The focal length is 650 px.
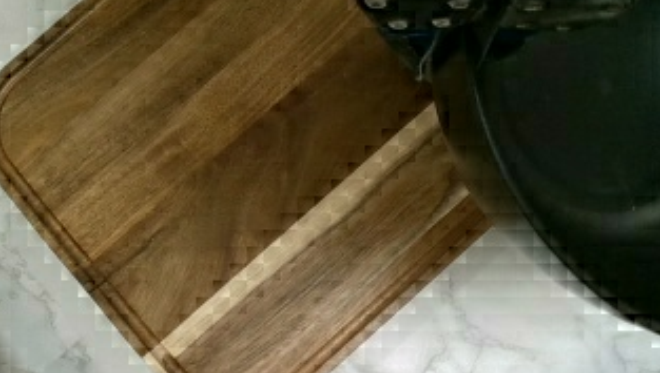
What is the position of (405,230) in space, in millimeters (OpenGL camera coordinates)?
(52, -30, -444)

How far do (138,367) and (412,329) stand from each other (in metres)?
0.188

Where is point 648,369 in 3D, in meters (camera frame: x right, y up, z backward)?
(0.213, -0.123, -0.442)

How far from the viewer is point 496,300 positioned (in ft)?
1.476

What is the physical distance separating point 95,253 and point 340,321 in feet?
0.571

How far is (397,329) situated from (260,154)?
15.3 cm

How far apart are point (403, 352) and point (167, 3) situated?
29.8cm

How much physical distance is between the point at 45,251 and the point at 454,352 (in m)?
0.291

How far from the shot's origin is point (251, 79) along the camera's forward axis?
45.8 cm

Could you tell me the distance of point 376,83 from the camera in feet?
1.501

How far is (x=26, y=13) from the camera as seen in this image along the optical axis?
47.1cm

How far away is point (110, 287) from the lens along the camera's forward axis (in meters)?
0.442

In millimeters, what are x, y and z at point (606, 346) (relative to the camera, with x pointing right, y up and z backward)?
(186, -108, -445)

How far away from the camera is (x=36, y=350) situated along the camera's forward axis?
1.449ft

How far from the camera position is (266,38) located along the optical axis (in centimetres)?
46.2

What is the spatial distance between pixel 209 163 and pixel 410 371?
0.198 metres

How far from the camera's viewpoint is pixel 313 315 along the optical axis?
43.5 cm

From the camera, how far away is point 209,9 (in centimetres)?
46.6
